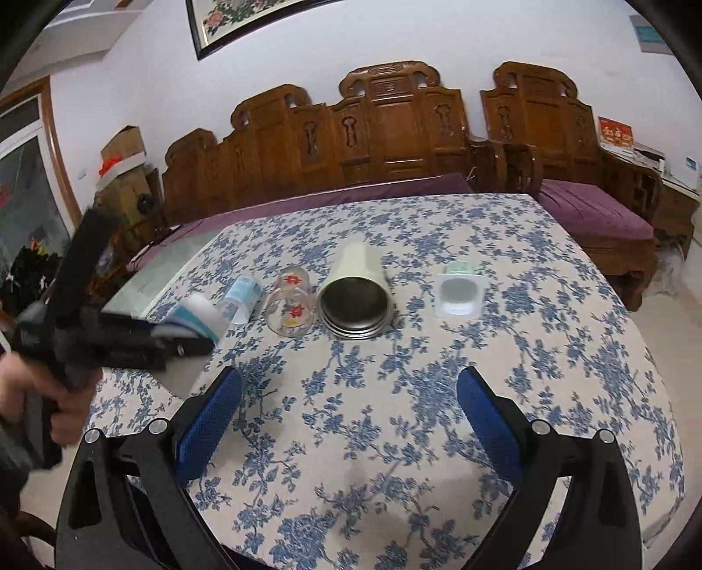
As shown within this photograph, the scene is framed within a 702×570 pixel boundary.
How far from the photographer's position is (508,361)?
10.31 inches

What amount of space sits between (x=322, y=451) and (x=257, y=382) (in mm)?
132

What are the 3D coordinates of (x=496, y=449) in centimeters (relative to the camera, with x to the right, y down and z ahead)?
(5.1, 5.4, 7.3)

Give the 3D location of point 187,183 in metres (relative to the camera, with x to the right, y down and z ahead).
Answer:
(-1.175, -0.816, 1.589)

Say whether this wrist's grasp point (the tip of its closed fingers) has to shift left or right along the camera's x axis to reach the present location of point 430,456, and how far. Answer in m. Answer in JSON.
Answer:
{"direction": "right", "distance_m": 0.073}

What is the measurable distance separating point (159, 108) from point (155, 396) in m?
2.19

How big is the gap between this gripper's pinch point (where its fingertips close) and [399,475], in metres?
0.15

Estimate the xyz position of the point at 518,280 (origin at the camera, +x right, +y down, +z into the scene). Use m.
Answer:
(0.262, -0.023, 0.359)

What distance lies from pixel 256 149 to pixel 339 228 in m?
1.16

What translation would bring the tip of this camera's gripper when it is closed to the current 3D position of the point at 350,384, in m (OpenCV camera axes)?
(0.001, 0.063, 0.162)

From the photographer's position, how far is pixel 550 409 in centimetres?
20.0

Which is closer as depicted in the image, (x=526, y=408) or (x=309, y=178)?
(x=526, y=408)

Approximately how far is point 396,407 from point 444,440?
61mm

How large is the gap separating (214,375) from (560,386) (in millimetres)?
441

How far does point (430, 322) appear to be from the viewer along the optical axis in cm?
34.1

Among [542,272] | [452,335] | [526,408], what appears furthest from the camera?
[542,272]

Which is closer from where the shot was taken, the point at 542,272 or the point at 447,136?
the point at 542,272

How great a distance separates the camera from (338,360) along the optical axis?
0.32 metres

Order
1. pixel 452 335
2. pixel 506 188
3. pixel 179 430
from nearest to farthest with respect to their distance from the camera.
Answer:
pixel 179 430 → pixel 452 335 → pixel 506 188

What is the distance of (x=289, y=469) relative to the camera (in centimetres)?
22.0

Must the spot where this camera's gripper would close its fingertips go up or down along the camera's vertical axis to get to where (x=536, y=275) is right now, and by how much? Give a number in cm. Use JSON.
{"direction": "up", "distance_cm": 7.0}

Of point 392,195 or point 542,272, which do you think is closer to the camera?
point 542,272

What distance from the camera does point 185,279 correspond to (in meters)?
0.62

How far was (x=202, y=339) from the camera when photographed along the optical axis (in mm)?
207

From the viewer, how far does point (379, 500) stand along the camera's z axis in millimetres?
183

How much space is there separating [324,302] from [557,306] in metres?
0.33

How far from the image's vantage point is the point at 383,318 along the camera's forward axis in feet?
1.10
